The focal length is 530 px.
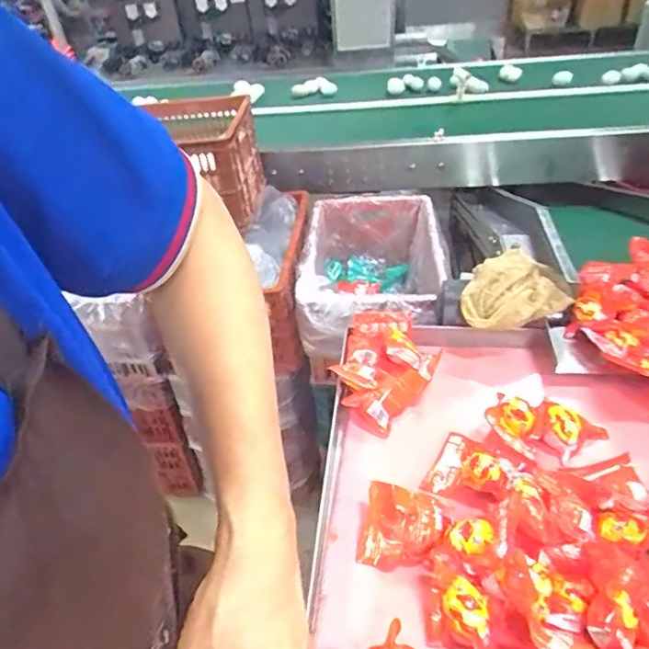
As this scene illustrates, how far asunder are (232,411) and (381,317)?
660 millimetres

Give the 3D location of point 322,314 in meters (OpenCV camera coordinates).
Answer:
(-0.005, -0.020, 1.128)

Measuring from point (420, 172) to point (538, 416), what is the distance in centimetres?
96.7

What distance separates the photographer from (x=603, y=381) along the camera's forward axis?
0.787m

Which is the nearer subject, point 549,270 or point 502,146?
point 549,270

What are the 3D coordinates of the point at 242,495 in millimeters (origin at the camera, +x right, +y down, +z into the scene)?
(-45, 94, 290)

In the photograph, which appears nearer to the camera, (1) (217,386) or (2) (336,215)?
(1) (217,386)

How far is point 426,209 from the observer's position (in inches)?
53.38

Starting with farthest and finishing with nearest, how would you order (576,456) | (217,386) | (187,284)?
(576,456), (187,284), (217,386)

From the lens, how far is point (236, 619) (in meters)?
0.272

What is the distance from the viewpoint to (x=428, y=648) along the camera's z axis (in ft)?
1.818

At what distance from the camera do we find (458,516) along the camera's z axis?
2.206 feet

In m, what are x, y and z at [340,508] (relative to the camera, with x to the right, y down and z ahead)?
(0.021, 0.240, 0.694)

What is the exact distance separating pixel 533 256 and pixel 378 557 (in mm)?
594

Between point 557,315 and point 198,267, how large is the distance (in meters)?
0.688

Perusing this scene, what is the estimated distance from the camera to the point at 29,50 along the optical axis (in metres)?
0.238

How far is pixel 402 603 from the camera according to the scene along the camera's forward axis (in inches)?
23.73

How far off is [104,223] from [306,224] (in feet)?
3.890

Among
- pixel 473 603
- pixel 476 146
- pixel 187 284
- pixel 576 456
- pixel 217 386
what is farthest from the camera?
pixel 476 146

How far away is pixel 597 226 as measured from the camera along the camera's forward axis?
4.279 ft

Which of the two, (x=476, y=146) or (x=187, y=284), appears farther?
(x=476, y=146)

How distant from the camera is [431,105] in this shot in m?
1.717

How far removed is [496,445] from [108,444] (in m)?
0.615
